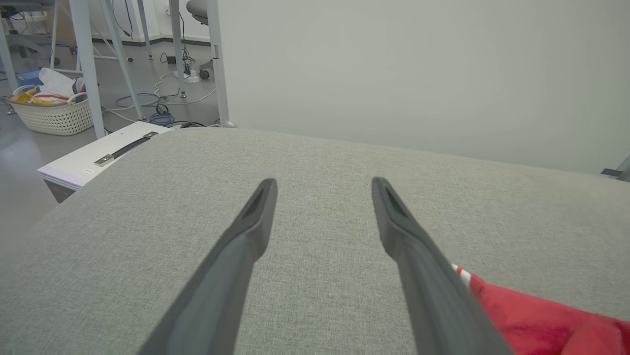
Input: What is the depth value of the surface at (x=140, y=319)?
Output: Looks like 7.2 inches.
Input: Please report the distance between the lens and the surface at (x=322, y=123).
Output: Depth: 27.1 inches.
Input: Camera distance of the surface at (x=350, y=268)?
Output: Depth: 9.2 inches.
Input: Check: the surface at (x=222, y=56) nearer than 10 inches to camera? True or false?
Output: false
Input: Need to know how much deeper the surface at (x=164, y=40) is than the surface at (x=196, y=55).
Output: Approximately 16.1 inches.
